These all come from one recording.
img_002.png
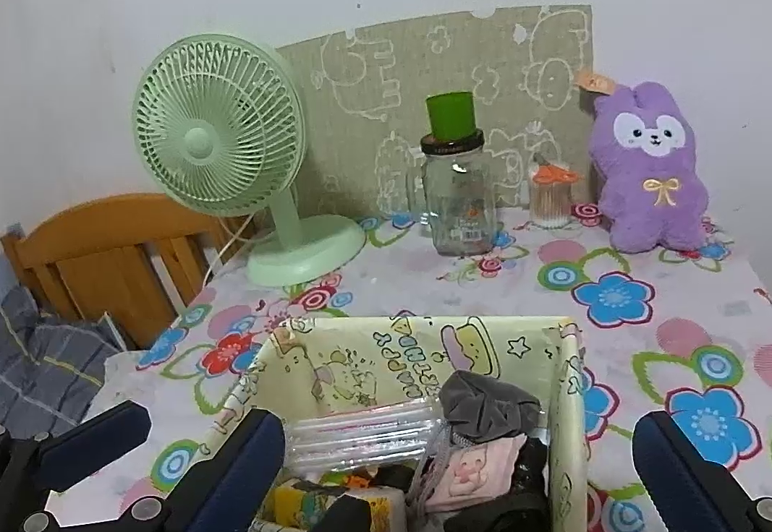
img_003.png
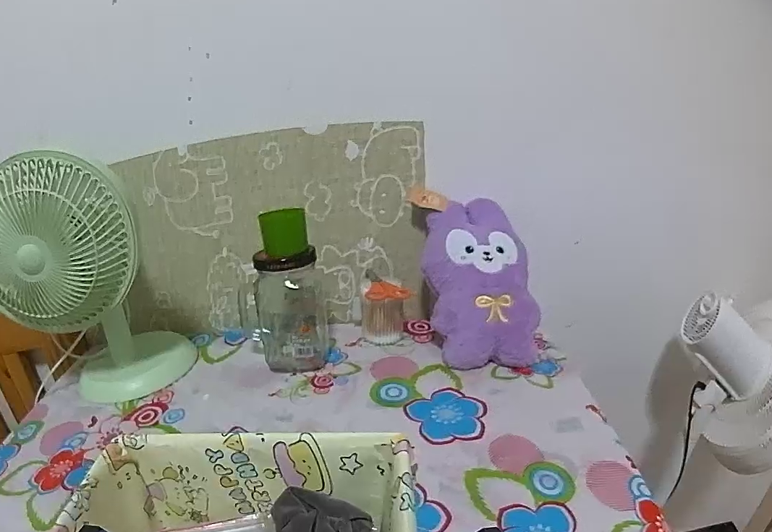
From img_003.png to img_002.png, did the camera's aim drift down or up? Down
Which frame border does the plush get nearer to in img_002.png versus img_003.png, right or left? Right
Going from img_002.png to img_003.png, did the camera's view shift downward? No
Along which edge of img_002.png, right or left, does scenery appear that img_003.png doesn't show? Left
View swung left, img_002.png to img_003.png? No
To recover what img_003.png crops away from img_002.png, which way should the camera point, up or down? Down
